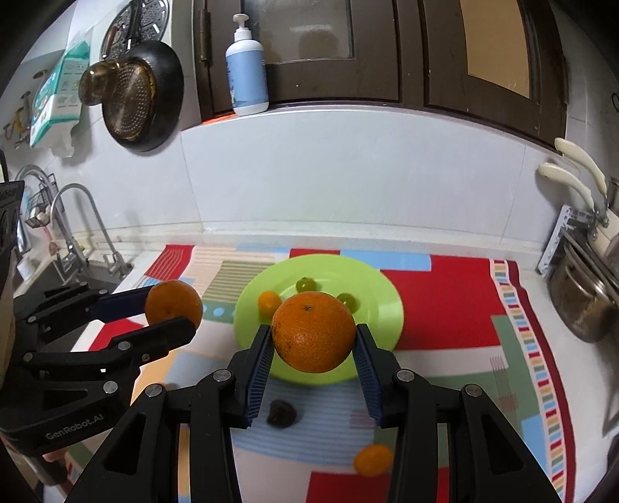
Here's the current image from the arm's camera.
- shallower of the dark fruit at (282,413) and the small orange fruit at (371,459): small orange fruit
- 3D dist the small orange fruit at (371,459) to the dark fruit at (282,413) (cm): 9.2
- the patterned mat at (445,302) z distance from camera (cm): 30.7
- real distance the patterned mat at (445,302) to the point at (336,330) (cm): 28.1
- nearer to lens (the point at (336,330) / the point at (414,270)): point at (336,330)
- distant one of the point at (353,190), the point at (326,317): point at (353,190)
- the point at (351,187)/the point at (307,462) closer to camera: point at (307,462)
